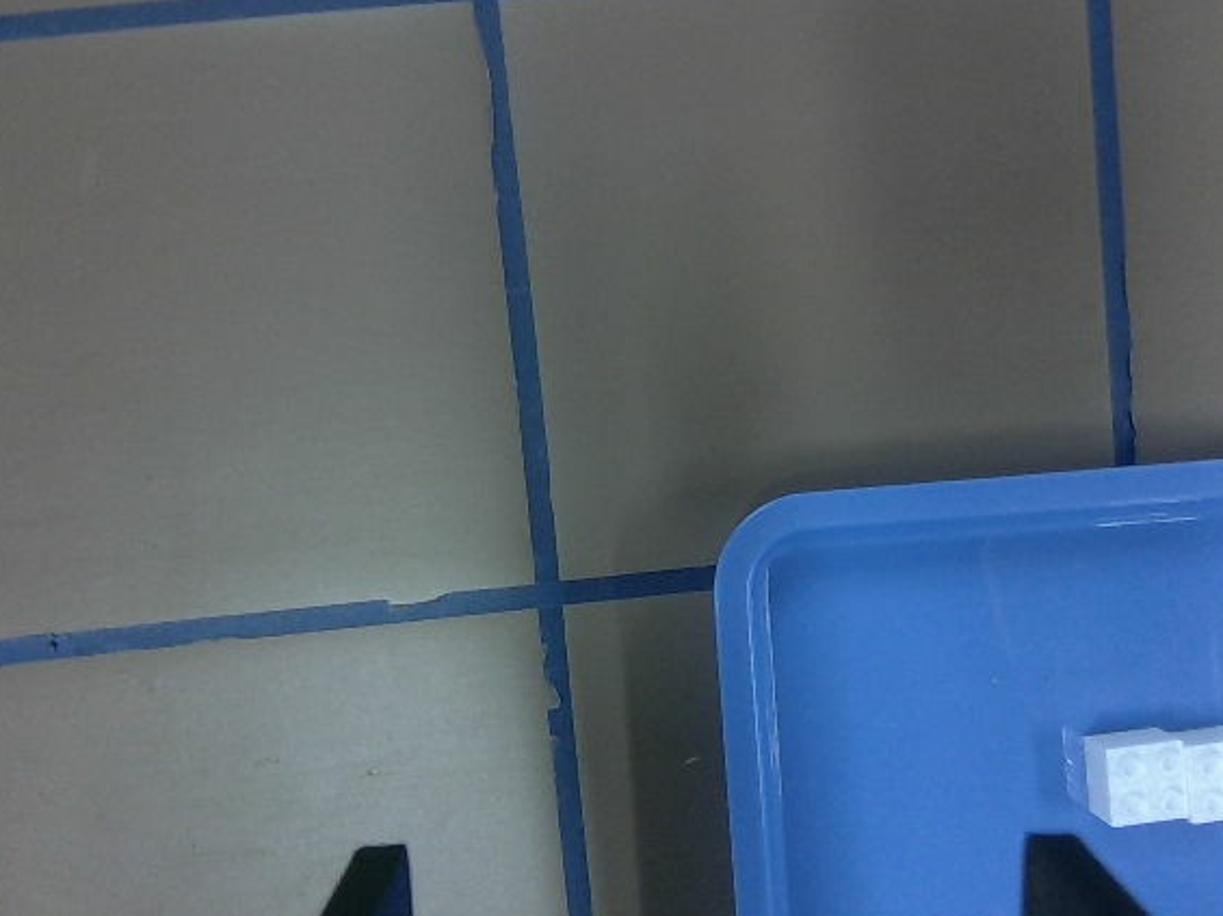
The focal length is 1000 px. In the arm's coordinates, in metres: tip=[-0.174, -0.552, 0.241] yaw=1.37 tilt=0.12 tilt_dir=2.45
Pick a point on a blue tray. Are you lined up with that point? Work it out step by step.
Blue tray: at (931, 633)
Where the gripper would land: (634, 637)
Gap right in the image: about 0.121 m
Gap up in the image: about -0.001 m
Image right, in the arm's axes = (cos(yaw), sin(yaw)) = (cos(1.37), sin(1.37)) = (0.199, 0.980)
Image up, in the arm's axes = (-sin(yaw), cos(yaw)) = (-0.980, 0.199)
Move = gap right * image right + gap up * image up = 0.121 * (0.199, 0.980) + (-0.001) * (-0.980, 0.199) = (0.025, 0.118) m
Target = tip + move = (-0.174, -0.552) + (0.025, 0.118) = (-0.149, -0.434) m
Distance to move = sqrt(0.025^2 + 0.118^2) = 0.121 m
Lined up (within 0.02 m)? 0.121 >= 0.02, so no
